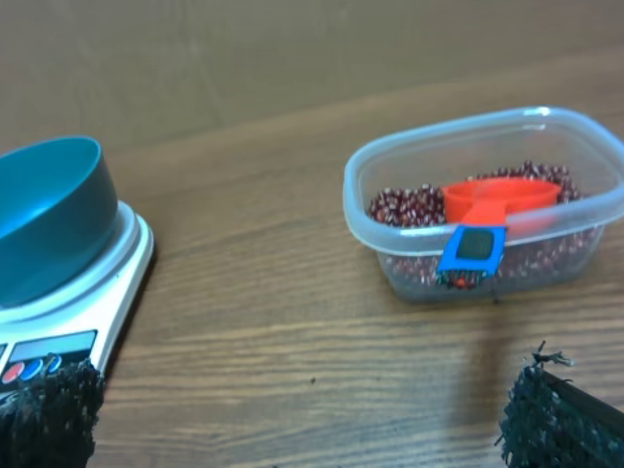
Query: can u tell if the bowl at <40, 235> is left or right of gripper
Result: left
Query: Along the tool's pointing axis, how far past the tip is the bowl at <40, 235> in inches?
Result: 7.0 in
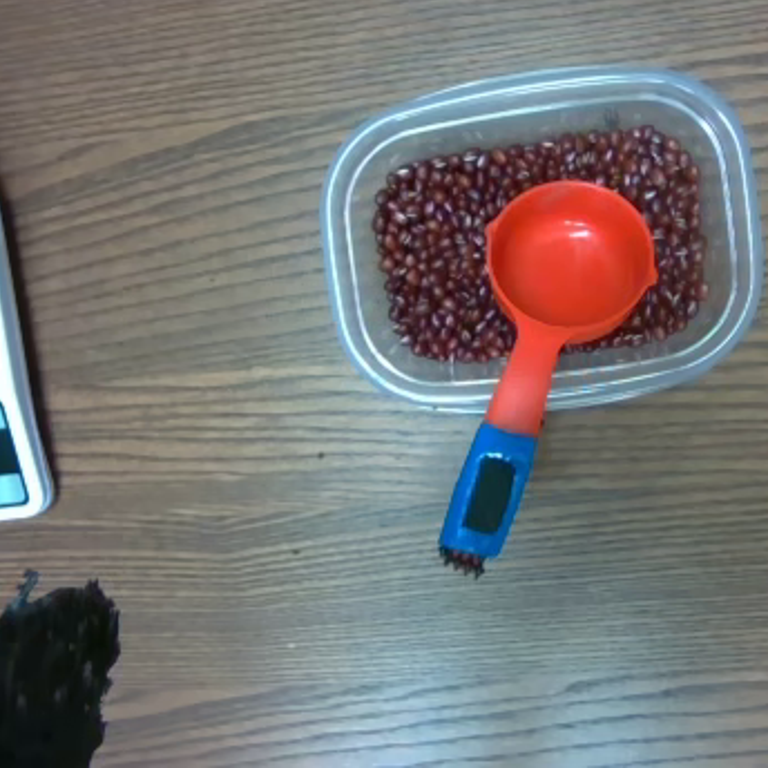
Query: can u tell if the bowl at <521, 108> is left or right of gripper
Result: right
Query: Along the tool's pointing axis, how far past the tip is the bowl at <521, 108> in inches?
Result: 8.4 in
